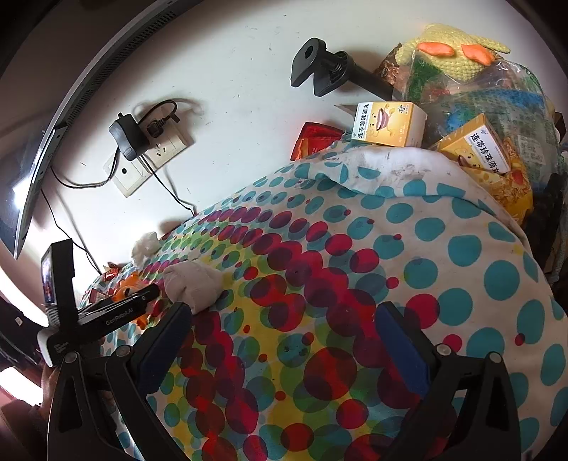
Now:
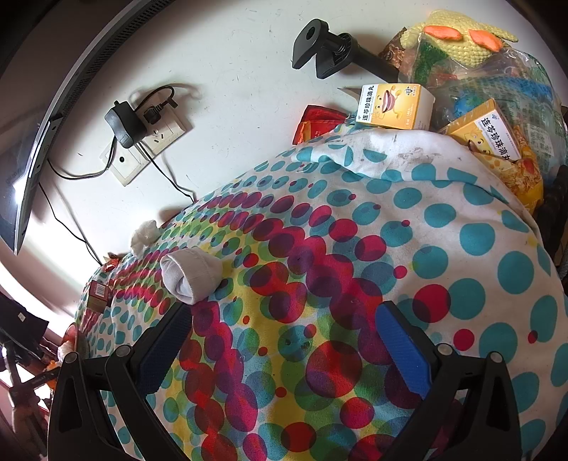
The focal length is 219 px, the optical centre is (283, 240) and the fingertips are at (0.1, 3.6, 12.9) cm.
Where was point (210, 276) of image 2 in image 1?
[211, 287]
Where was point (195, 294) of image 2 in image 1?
[197, 305]
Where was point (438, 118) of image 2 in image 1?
[431, 133]
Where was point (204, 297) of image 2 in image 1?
[205, 308]
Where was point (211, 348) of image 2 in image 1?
[212, 355]
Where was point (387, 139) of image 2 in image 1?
[380, 156]
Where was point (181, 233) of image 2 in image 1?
[182, 245]
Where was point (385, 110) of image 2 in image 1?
[379, 127]
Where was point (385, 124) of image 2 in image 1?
[379, 142]
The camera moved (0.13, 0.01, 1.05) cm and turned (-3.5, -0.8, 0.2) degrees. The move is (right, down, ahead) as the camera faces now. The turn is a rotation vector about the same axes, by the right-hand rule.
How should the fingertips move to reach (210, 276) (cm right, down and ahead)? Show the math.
In image 1: (211, 287)
Lens distortion: small
With the camera's turn undone = (211, 287) rotated by (3.5, 0.8, -0.2) degrees = (215, 273)
Disparity in x = 215 - 210 = 5 px, too small to triangulate
Estimated depth ~ 18.4 cm
Right of the camera ~ -6.4 cm
Down from the camera ~ 3.1 cm
From the fingertips = (right, down, depth) - fingertips = (-6.4, 3.1, 18.4) - (0.1, 3.6, 12.9) = (-6.5, -0.5, 5.5) cm
Between the fingers? no
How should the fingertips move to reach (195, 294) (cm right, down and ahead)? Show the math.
In image 1: (197, 305)
Lens distortion: small
With the camera's turn undone = (197, 305) rotated by (3.5, 0.8, -0.2) degrees = (202, 291)
Disparity in x = 202 - 195 = 7 px, too small to triangulate
Estimated depth ~ 17.3 cm
Right of the camera ~ -7.5 cm
Down from the camera ~ 4.6 cm
From the fingertips = (right, down, depth) - fingertips = (-7.5, 4.6, 17.3) - (0.1, 3.6, 12.9) = (-7.6, 1.0, 4.4) cm
Between the fingers? no
